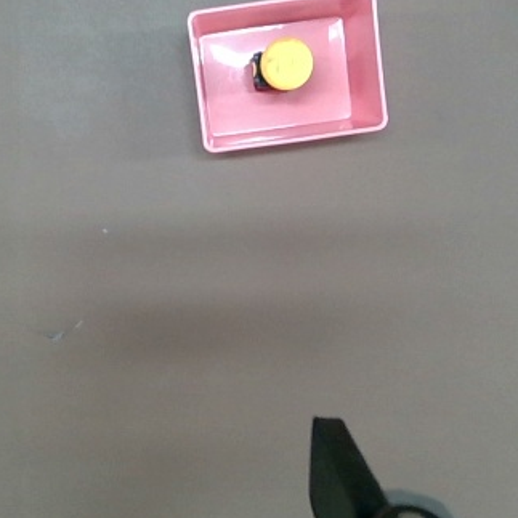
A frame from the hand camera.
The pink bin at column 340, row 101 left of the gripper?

No

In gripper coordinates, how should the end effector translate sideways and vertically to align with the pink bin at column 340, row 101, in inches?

Right 6.3 inches, up 4.2 inches

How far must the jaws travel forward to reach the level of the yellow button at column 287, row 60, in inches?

12.4 inches

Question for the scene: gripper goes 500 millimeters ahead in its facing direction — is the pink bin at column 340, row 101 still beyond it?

No

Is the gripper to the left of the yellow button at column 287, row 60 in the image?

Yes

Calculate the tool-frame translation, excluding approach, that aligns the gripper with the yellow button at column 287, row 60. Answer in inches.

Right 3.8 inches, up 5.3 inches

